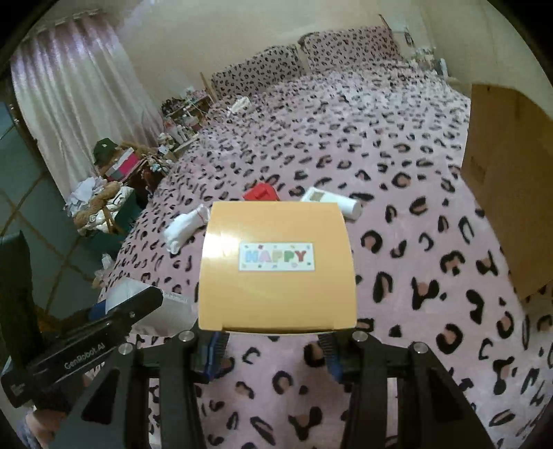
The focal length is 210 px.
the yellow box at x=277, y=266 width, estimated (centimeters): 6.0
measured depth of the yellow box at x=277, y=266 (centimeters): 7.8
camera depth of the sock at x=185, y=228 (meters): 0.431
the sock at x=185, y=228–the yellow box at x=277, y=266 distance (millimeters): 402
